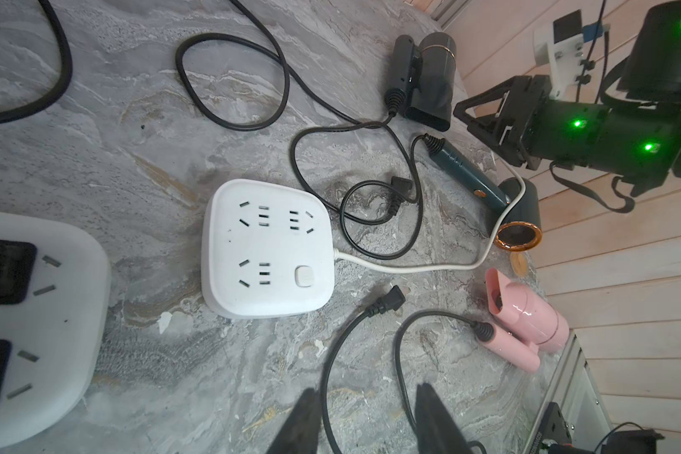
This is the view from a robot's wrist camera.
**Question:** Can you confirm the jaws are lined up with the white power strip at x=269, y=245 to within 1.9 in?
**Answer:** No.

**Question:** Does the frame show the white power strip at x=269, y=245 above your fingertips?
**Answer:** Yes.

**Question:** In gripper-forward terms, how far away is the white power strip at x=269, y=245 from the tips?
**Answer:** 123 mm.

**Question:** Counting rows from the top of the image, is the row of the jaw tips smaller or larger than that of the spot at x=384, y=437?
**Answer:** Smaller.

